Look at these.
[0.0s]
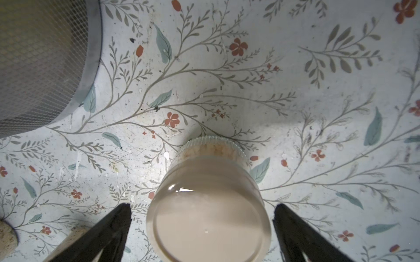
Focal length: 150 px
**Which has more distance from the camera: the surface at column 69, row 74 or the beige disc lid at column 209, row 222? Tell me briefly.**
The surface at column 69, row 74.

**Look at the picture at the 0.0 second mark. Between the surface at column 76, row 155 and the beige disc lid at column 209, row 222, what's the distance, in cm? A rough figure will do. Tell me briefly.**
~18 cm

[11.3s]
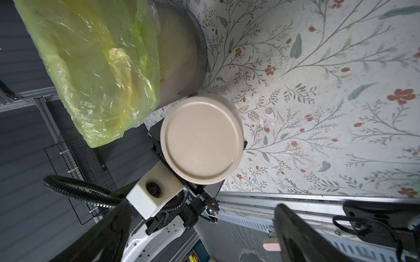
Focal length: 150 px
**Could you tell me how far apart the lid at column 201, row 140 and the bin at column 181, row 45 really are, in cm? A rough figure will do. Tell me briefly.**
approx 25 cm

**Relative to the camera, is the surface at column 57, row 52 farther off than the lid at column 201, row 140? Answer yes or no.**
Yes

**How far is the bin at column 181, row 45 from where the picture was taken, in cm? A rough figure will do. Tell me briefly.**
Somewhere near 31 cm.

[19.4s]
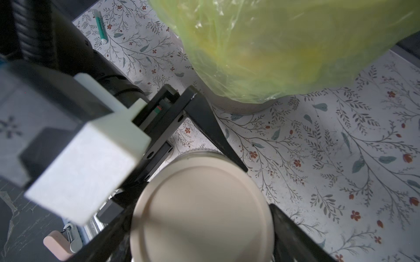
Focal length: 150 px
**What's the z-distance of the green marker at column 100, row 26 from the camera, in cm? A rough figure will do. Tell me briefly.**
47 cm.

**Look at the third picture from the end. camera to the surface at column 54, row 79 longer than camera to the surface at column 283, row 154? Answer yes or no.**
No

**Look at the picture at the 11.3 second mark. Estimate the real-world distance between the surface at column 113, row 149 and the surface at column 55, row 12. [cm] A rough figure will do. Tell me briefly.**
roughly 75 cm

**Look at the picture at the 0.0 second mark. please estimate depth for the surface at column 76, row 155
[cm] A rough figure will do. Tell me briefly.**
Roughly 18 cm.

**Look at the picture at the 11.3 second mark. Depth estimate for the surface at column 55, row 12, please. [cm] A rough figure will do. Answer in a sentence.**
It's about 16 cm away.

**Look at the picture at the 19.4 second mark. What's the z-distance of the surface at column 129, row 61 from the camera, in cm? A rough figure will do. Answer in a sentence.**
The camera is 44 cm from the surface at column 129, row 61.

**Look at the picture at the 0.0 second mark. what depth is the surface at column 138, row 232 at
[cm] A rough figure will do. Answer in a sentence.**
It's 20 cm away.

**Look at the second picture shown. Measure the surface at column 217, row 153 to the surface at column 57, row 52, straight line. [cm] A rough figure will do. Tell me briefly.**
Best guess: 20 cm.

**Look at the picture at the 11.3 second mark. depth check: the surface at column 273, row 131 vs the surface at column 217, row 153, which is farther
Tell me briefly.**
The surface at column 273, row 131, I'd say.

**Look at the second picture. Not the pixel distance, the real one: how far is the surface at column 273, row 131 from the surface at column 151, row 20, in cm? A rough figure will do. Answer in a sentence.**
They're about 30 cm apart.

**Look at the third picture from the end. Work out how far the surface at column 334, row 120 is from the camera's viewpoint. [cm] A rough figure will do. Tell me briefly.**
14 cm, roughly.

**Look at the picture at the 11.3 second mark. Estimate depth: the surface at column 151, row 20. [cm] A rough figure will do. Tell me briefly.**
Somewhere near 23 cm.

